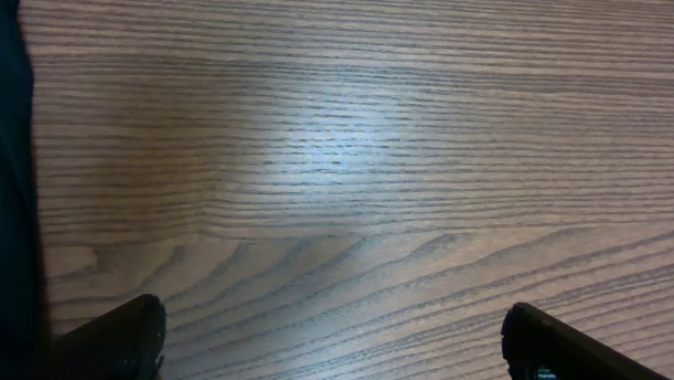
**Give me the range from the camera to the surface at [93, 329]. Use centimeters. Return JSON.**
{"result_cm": 7.1}

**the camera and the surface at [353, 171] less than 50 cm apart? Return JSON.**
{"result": true}

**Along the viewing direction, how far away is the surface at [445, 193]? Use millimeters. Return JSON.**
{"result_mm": 202}

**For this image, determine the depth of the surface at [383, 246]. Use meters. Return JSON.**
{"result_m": 0.197}

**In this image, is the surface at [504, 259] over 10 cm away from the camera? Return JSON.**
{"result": true}

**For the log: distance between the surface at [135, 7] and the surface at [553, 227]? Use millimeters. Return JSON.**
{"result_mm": 255}

